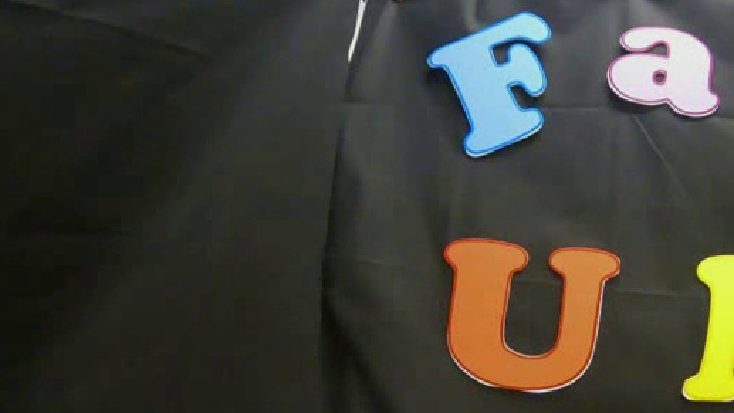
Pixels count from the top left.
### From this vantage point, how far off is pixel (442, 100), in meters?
0.903 m

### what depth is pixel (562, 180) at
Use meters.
0.738 m

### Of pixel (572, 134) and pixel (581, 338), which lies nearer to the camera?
pixel (581, 338)

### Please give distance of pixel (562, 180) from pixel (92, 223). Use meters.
0.776 m

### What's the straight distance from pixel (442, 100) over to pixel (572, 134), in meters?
0.282 m

